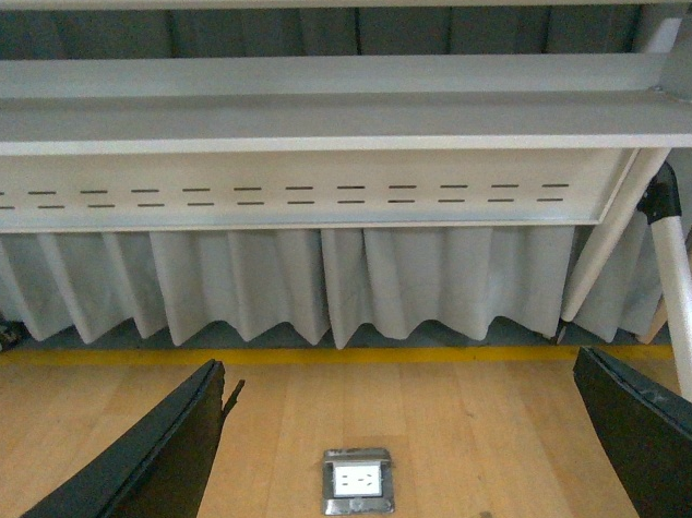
Q: Work out whether the spot at (623, 404) or the spot at (31, 291) is the more distant one. Reply in plain English.
A: The spot at (31, 291), by depth.
Q: what is distance between the spot at (443, 330) and the spot at (31, 291)
Reply in plain English.
A: I get 92.7 centimeters.
Q: How far does the spot at (623, 404) sit from the spot at (247, 197)? Reply in plain English.
A: About 75.1 centimeters.
Q: Which is at a greater distance from the camera, the spot at (441, 316) or the spot at (653, 171)? Reply in plain English.
A: Farther: the spot at (441, 316)
